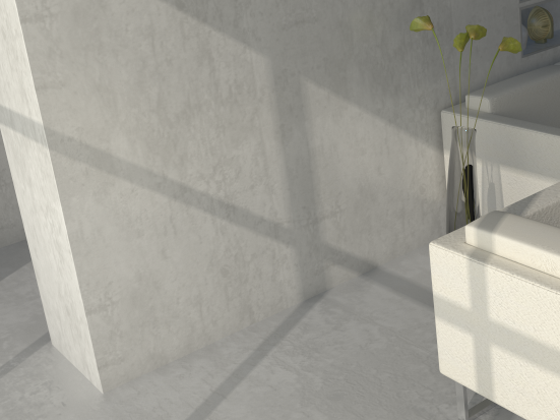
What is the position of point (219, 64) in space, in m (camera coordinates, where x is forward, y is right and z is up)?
(3.15, -0.21, 0.51)

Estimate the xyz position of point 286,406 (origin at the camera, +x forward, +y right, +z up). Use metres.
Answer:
(2.99, 0.02, -0.64)

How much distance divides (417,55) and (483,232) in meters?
1.37

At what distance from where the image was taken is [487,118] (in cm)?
358

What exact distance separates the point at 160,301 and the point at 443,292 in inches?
43.6

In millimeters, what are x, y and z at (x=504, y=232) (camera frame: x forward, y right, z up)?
(2444, 613, -61)

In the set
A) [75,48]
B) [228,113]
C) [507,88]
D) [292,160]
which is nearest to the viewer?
[75,48]

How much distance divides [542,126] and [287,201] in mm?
1021

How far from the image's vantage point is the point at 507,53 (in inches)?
156

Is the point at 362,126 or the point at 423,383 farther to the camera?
the point at 362,126

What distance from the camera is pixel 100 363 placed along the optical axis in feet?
10.4

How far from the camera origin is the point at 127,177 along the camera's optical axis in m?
3.06

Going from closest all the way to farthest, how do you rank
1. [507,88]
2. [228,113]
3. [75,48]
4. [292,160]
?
[75,48]
[228,113]
[292,160]
[507,88]

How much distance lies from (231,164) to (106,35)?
67 cm

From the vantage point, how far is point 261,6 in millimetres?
3189

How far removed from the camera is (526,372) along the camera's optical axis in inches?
95.3

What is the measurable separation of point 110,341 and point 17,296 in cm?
103

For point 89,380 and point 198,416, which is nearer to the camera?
point 198,416

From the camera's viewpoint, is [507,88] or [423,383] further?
[507,88]

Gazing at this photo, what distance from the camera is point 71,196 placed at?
2.96 metres

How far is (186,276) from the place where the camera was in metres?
3.29

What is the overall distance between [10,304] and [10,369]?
1.87 feet

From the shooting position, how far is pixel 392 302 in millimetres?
3521
